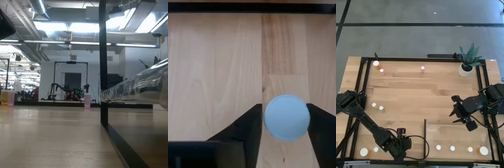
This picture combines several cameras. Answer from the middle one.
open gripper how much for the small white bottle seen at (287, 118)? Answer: approx. 2.7 centimeters
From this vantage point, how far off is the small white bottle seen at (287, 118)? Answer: approx. 8.8 centimeters
